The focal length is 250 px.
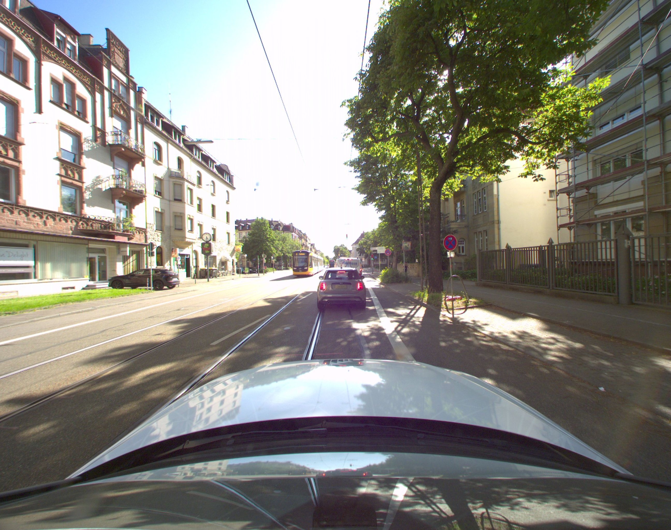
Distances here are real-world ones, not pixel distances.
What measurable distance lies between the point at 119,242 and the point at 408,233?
23.8m

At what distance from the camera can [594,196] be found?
13.8 metres

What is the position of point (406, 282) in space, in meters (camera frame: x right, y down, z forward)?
(5.10, 1.47, 19.29)

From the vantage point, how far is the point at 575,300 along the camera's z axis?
843 cm

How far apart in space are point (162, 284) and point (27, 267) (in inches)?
335

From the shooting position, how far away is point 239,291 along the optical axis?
16.3 meters

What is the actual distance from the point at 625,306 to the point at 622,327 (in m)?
2.93

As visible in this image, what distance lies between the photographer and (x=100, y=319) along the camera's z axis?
7.99m

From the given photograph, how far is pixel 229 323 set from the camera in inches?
268

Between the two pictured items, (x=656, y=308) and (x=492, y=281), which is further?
(x=492, y=281)

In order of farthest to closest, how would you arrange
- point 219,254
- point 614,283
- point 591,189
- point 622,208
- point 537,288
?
point 219,254
point 591,189
point 622,208
point 537,288
point 614,283

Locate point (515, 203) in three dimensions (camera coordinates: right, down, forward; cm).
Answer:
(1561, -531, 2237)

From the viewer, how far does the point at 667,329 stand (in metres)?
4.93

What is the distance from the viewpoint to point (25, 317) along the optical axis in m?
8.72

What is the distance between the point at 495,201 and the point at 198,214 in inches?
1335

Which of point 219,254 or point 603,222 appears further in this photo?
point 219,254

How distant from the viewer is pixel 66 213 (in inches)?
657

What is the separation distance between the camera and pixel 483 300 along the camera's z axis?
9426 millimetres

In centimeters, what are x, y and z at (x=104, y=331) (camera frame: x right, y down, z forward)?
(-589, 169, 629)

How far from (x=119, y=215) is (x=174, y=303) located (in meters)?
18.8

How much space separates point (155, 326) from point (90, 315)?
4.77 meters

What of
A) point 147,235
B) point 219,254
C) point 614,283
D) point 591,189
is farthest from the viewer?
point 219,254

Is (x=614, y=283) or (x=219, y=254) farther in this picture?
(x=219, y=254)
